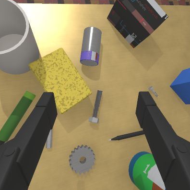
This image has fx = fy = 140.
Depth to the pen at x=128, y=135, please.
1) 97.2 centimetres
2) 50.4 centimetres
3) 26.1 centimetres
3

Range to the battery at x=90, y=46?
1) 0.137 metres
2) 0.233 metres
2

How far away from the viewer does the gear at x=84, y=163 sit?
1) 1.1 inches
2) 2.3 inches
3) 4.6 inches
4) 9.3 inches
4

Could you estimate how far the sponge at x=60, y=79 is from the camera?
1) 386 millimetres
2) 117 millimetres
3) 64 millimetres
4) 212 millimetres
4

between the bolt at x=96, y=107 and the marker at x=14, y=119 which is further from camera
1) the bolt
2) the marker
1

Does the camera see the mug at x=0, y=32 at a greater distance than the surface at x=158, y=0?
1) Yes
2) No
2

